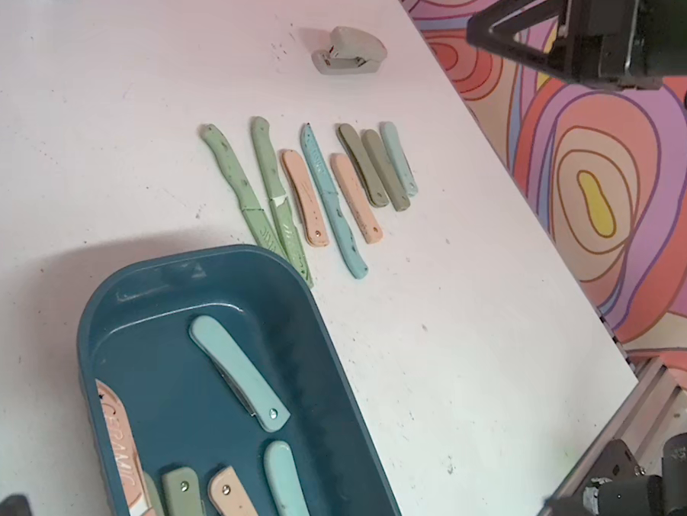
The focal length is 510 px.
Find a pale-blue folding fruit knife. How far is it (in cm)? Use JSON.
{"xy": [239, 371], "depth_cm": 36.4}
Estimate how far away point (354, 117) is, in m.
0.600
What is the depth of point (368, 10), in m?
0.729
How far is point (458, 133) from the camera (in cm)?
70.0
